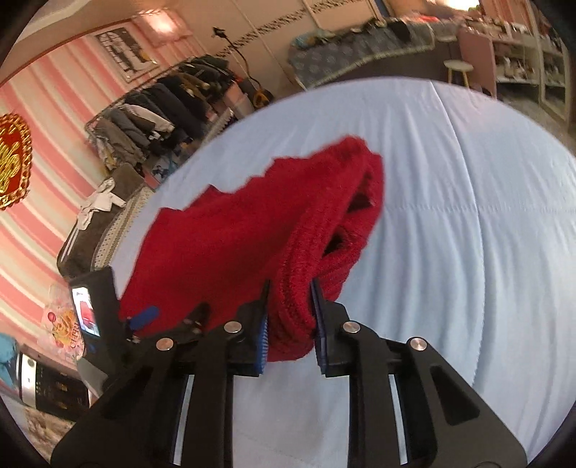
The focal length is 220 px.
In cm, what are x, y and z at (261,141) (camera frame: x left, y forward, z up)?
(6.1, 47.5, 20.1)

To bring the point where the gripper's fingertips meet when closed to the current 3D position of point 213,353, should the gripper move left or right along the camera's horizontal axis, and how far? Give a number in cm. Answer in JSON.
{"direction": "left", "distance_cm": 2.6}

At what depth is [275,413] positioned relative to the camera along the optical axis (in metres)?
0.151

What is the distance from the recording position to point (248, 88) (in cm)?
308.1

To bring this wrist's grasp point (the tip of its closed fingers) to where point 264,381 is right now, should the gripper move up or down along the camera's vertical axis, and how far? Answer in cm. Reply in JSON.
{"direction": "down", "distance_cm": 10.7}

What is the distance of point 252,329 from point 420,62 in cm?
229.5

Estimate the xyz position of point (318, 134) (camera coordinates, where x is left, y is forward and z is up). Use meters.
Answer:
(-0.054, 0.378, 0.175)

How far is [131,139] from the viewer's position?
1.203m

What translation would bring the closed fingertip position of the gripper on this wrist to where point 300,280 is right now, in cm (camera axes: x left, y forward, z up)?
(-0.5, -2.1, 1.2)

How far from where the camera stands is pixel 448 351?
0.115 m

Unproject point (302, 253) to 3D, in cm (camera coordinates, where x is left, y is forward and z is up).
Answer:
(-0.8, 12.0, -1.3)

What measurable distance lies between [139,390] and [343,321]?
81mm

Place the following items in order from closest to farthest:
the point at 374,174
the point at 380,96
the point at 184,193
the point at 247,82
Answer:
1. the point at 374,174
2. the point at 380,96
3. the point at 184,193
4. the point at 247,82

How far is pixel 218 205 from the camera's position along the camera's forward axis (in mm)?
330

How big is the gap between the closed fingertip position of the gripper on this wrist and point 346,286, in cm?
8.4

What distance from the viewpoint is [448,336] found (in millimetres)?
123

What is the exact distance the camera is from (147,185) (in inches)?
53.20

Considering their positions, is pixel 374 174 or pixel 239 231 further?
pixel 239 231

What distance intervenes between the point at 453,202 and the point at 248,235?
0.229 meters

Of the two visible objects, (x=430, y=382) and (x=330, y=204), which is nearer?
(x=430, y=382)

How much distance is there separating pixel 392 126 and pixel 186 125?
2025 millimetres

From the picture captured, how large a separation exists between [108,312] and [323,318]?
0.172 metres

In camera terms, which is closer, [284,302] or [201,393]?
[201,393]

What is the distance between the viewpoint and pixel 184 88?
1760 mm

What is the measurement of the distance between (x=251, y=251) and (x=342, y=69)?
1.978 m

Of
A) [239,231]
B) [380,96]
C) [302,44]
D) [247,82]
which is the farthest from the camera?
[247,82]

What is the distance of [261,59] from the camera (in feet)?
9.474
